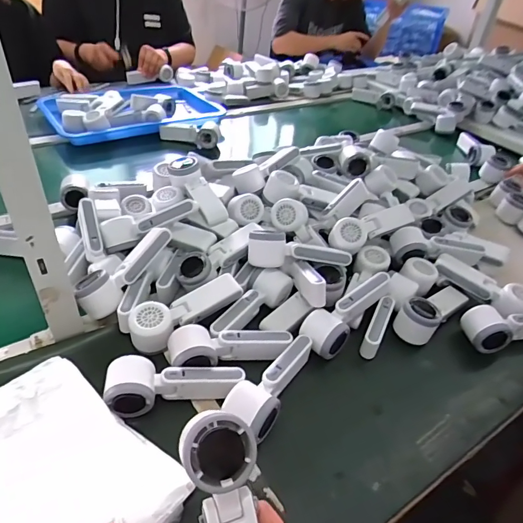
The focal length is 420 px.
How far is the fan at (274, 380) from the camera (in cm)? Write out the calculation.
Edge pixels: (305, 335), (247, 423)
Real size ≈ 13.7 cm
Size in the image = √((305 − 247)² + (423 − 335)²) = 105 px
Distance from the camera = focal length × real size ÷ size in the image = 420 × 13.7 ÷ 105 = 54.8 cm
